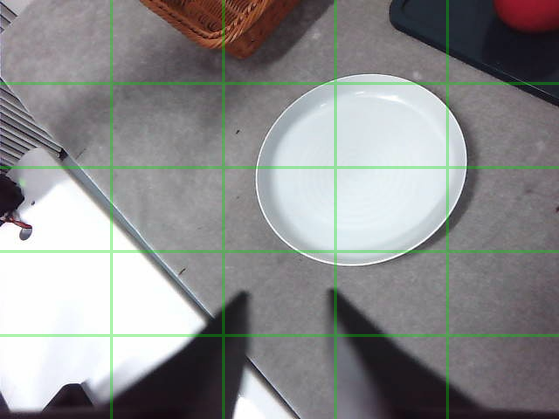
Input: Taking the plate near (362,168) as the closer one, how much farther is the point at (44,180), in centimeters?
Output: 13.2
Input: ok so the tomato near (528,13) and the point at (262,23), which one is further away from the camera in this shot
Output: point at (262,23)
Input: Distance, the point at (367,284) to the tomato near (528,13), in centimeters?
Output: 25.7
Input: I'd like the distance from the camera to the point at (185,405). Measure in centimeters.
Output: 6.8
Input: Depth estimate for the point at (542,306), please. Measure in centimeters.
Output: 28.6
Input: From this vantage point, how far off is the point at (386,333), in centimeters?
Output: 31.3
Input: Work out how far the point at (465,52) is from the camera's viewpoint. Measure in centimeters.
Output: 36.3
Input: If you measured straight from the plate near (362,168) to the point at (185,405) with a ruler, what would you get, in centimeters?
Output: 31.5
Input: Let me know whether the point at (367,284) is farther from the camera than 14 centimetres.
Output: yes
